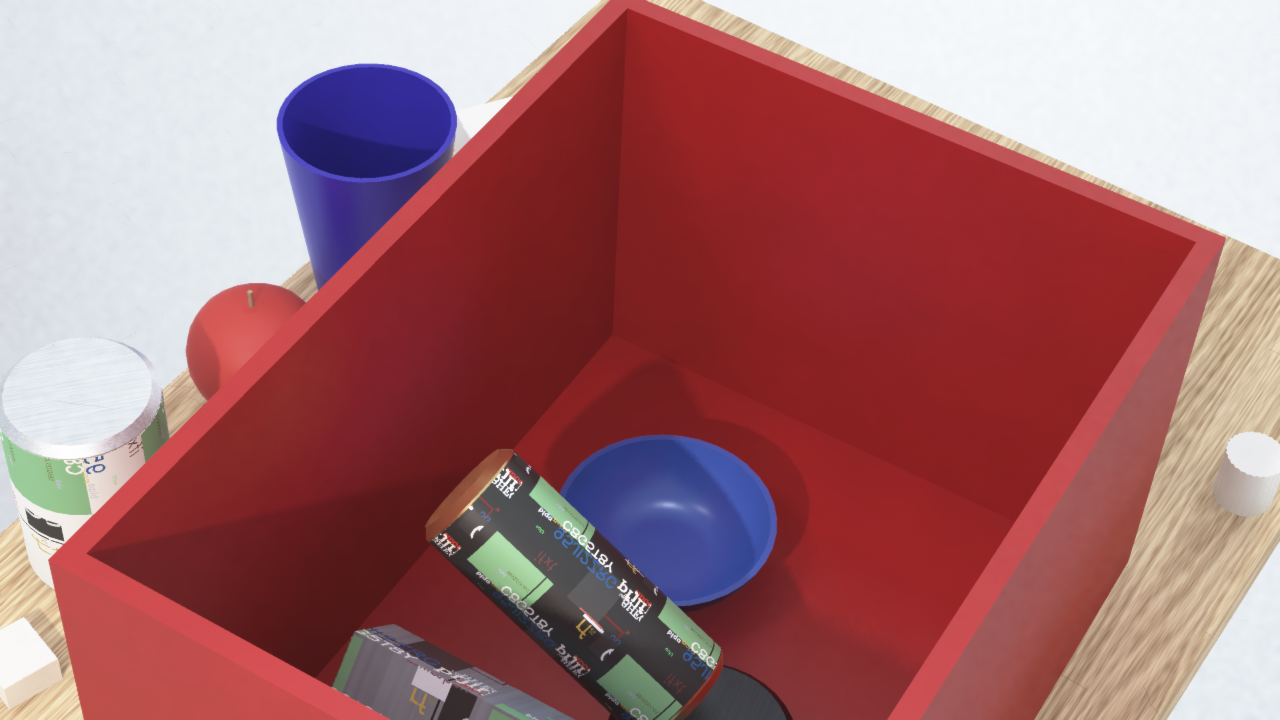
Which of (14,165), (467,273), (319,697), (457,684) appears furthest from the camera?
(14,165)

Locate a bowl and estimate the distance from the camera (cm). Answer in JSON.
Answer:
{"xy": [678, 514], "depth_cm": 117.6}

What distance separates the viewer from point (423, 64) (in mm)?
2768

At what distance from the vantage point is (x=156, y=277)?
2516 mm

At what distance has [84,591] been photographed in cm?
87.4

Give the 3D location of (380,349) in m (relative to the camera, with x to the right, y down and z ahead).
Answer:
(-0.111, -0.004, 1.024)

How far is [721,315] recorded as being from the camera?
120.7cm

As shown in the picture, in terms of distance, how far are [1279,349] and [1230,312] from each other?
34mm

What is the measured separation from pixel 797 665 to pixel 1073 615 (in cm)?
13.1

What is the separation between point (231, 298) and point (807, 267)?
0.285m

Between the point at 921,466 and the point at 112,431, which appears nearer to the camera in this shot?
the point at 112,431

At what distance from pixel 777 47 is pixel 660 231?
283 millimetres

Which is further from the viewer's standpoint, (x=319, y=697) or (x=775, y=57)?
(x=775, y=57)

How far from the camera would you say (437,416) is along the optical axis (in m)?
1.106

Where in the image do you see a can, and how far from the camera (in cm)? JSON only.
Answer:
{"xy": [76, 434], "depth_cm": 106.0}

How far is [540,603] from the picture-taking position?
100.6cm

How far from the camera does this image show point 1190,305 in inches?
39.59

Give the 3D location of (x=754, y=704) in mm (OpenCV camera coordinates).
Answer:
(51, 152, 1063)

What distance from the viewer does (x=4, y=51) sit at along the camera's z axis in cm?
275.4
